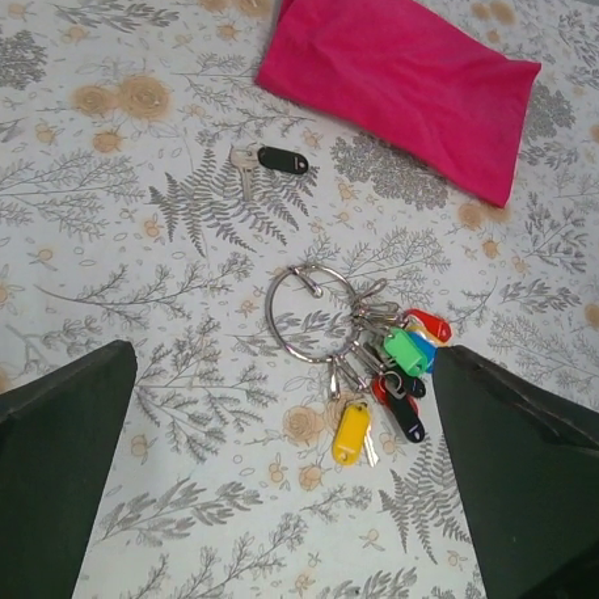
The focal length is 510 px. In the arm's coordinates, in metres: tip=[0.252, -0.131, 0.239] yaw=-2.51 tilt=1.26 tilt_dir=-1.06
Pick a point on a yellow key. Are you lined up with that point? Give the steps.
Yellow key: at (347, 444)
Spot straight below the gripper: (165, 429)
Gap right in the picture ≈ 0.138 m
Gap up in the picture ≈ -0.006 m
Picture right, in the arm's axes = (cos(yaw), sin(yaw)) = (cos(-2.51), sin(-2.51)) = (-0.807, -0.590)
Picture up, in the arm's axes = (-sin(yaw), cos(yaw)) = (0.590, -0.807)
Move = gap right × picture right + gap up × picture up = 0.138 × (-0.807, -0.590) + (-0.006) × (0.590, -0.807) = (-0.115, -0.077) m
New position = tip + move = (0.252, -0.131) + (-0.115, -0.077) = (0.137, -0.208) m
Length of the move = √((-0.115)² + (-0.077)²) = 0.138 m
Lined up (within 0.02 m)? 0.138 ≥ 0.02, so no
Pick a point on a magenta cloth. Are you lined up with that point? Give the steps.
Magenta cloth: at (359, 54)
Spot straight below the gripper: (165, 429)
Gap right in the picture ≈ 0.151 m
Gap up in the picture ≈ 0.364 m
Picture right, in the arm's axes = (cos(yaw), sin(yaw)) = (cos(-2.51), sin(-2.51)) = (-0.807, -0.590)
Picture up, in the arm's axes = (-sin(yaw), cos(yaw)) = (0.590, -0.807)
Move = gap right × picture right + gap up × picture up = 0.151 × (-0.807, -0.590) + 0.364 × (0.590, -0.807) = (0.093, -0.383) m
New position = tip + move = (0.252, -0.131) + (0.093, -0.383) = (0.345, -0.514) m
Length of the move = √(0.093² + (-0.383)²) = 0.394 m
Lined up (within 0.02 m)? 0.394 ≥ 0.02, so no
